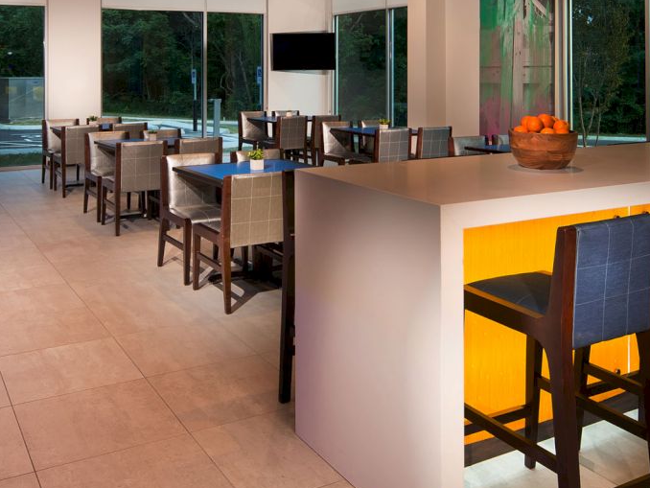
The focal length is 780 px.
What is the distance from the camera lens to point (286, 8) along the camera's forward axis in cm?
1439

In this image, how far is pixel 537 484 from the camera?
9.41 feet

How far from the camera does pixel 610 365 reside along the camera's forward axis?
11.1 feet

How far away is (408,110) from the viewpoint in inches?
474

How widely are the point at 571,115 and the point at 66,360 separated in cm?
755

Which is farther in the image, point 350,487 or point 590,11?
point 590,11

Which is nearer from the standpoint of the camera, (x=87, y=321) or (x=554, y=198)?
(x=554, y=198)

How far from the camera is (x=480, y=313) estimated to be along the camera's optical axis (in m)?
2.55

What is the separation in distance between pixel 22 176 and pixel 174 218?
6811 mm

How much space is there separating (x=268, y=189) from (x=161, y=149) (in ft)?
8.45

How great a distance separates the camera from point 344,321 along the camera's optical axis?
9.18 ft

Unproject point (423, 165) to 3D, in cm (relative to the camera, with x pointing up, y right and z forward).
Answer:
(33, 41, 328)

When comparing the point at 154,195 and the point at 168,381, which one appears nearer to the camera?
the point at 168,381

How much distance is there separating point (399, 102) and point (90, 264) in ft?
27.1

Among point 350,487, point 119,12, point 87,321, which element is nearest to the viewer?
point 350,487

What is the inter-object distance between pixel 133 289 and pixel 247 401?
2.17 meters

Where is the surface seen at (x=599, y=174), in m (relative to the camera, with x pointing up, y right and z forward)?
(0.27, 1.06, 3.03)

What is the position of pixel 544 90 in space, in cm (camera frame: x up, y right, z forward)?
(199, 283, 1005)

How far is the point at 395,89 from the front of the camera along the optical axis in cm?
1332

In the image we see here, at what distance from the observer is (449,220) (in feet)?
7.46

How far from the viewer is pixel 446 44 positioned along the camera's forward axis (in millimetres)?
11593

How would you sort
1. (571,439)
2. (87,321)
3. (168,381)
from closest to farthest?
(571,439), (168,381), (87,321)

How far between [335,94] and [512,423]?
486 inches
